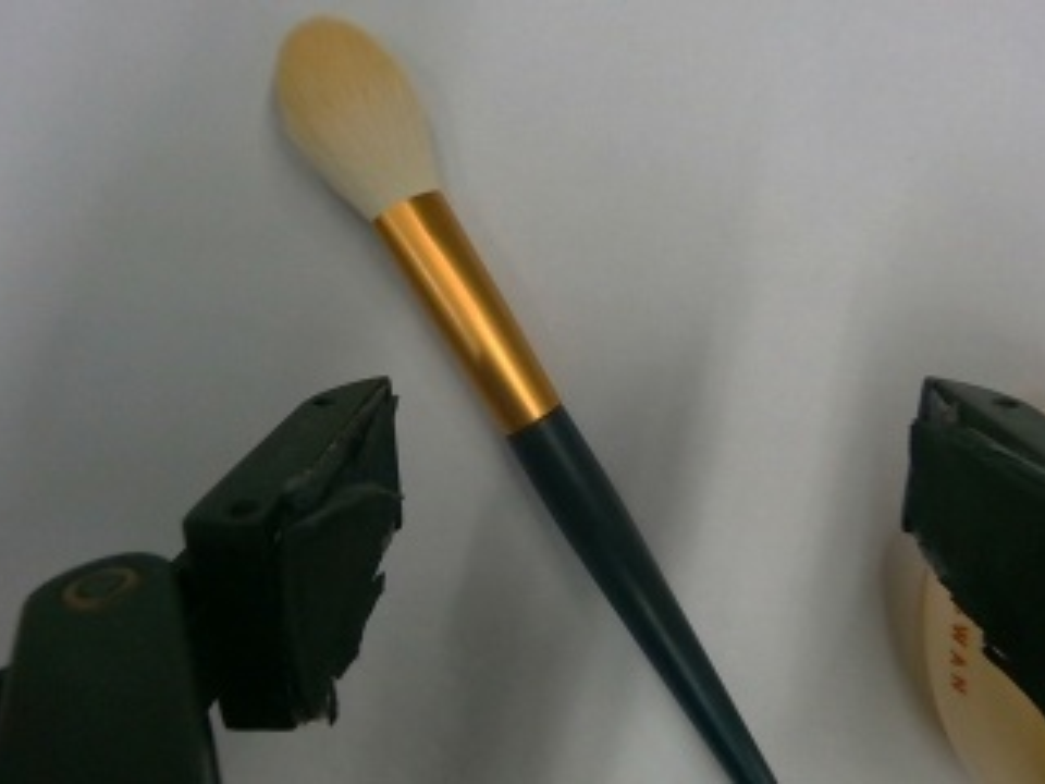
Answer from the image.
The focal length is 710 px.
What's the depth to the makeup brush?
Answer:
~12.3 centimeters
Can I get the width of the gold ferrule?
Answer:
~1.3 centimeters
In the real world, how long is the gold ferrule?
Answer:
~4.6 centimeters
